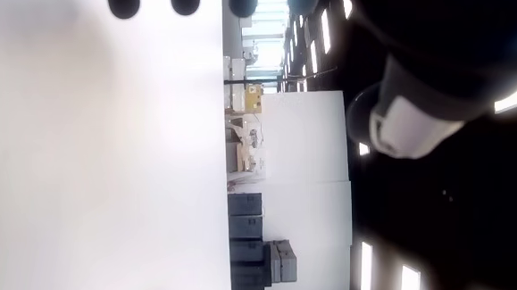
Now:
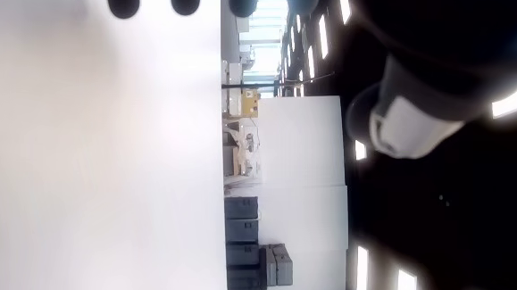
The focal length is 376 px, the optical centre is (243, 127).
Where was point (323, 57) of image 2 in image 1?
[326, 52]
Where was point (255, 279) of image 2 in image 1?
[260, 276]
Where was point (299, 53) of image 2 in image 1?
[302, 48]
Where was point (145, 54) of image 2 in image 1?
[146, 59]
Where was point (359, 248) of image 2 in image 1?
[363, 244]
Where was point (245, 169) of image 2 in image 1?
[248, 165]
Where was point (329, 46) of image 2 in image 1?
[332, 42]
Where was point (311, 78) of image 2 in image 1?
[314, 73]
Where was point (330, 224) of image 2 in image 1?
[334, 220]
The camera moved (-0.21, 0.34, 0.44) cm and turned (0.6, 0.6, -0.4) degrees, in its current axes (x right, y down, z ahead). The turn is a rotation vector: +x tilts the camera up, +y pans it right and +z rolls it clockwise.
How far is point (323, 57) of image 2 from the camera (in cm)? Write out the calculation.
In image 1: (326, 52)
Lens distortion: small
With the camera's turn undone = (326, 52) rotated by (-0.6, -0.6, 0.4) degrees = (322, 57)
Disparity in x = 322 − 323 = -1 px, too small to triangulate
Depth by eye ≈ 451.2 cm
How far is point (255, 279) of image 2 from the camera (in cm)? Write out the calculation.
In image 1: (260, 276)
Lens distortion: too large to triangulate
Depth by eye ≈ 386.0 cm
